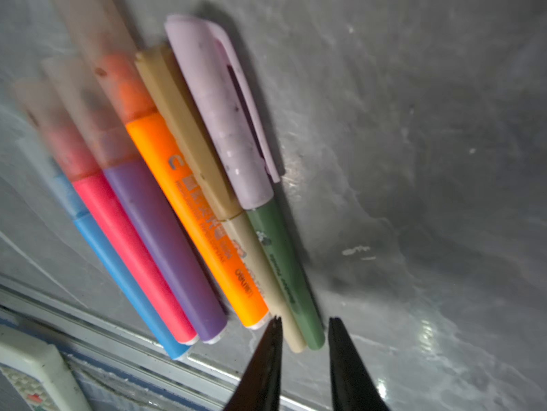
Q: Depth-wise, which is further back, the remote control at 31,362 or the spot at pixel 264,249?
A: the remote control at 31,362
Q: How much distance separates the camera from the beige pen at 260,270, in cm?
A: 10.0 cm
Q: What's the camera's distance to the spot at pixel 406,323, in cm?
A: 10.1 cm
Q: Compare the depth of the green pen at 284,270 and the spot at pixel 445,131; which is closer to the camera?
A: the spot at pixel 445,131
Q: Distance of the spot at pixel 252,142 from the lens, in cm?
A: 7.8 cm
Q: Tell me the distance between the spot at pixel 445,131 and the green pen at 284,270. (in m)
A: 0.074 m
